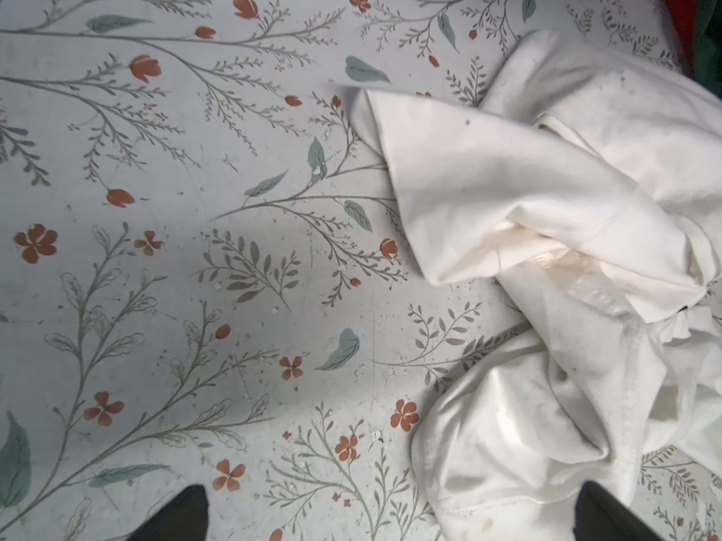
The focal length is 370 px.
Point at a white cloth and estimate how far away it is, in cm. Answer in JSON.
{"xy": [608, 206], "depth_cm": 21.6}
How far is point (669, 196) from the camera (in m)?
0.250
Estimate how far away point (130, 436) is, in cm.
16.8
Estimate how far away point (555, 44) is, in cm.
30.0
